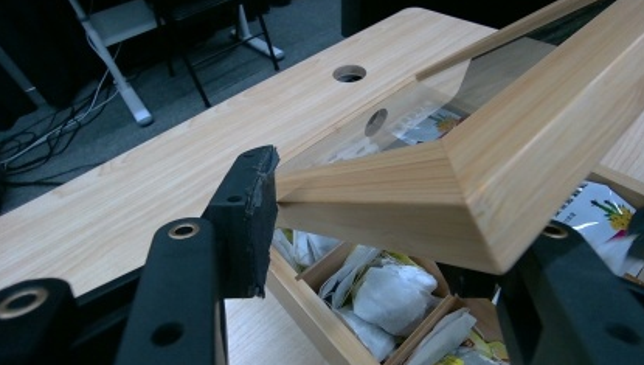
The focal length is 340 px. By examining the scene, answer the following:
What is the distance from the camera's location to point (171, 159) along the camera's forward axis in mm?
409

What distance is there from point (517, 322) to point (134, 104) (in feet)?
6.270

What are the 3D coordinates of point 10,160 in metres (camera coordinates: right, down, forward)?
(-1.400, -0.098, 1.506)

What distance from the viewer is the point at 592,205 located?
229mm

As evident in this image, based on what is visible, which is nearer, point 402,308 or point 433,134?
point 402,308

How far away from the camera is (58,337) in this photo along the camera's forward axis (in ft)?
0.185

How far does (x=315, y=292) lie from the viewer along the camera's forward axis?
0.706 feet

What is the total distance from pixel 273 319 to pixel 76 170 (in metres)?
1.563

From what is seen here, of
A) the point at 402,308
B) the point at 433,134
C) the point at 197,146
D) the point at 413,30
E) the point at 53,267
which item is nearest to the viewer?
the point at 402,308

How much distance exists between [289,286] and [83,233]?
264 mm

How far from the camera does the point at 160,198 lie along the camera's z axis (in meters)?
0.367

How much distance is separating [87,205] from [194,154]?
0.126m

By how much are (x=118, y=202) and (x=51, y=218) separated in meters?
0.071

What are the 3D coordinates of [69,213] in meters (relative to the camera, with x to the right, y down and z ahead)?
(-0.275, 0.034, 0.365)

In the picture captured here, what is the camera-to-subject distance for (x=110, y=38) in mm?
1622

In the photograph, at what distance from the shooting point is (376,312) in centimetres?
20.9

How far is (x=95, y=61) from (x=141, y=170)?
1.822 meters

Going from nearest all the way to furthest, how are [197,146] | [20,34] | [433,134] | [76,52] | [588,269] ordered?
[588,269] < [433,134] < [197,146] < [20,34] < [76,52]

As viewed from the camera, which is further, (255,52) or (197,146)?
(255,52)

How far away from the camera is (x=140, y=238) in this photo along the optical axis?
1.094 ft

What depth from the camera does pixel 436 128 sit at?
0.295 metres

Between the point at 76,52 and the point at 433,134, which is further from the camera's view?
the point at 76,52

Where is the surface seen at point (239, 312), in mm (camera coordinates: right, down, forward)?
(-67, 106, 273)
